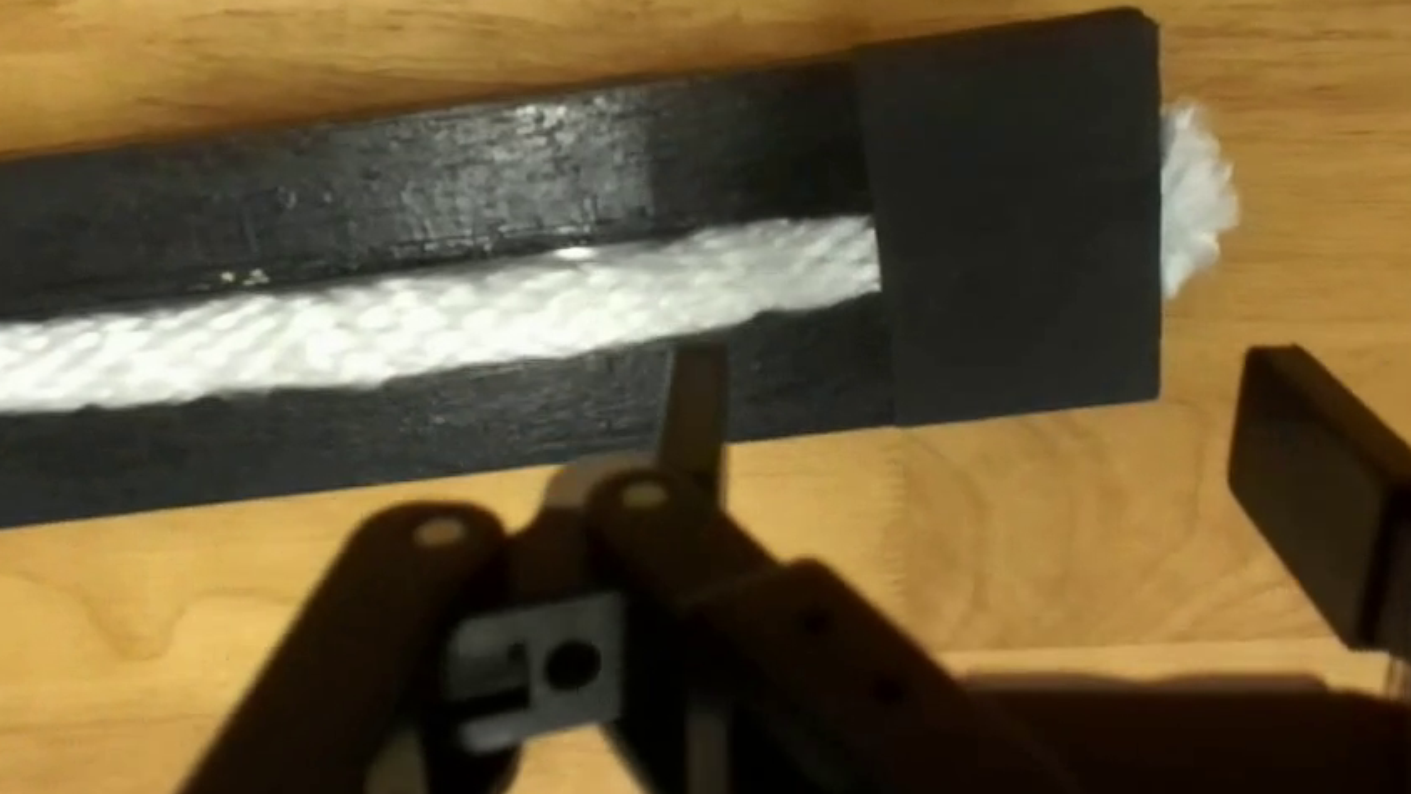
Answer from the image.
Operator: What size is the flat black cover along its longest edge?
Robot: approx. 6.9 cm
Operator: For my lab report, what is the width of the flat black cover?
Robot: approx. 4.8 cm
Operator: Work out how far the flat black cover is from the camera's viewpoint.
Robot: approx. 21.2 cm
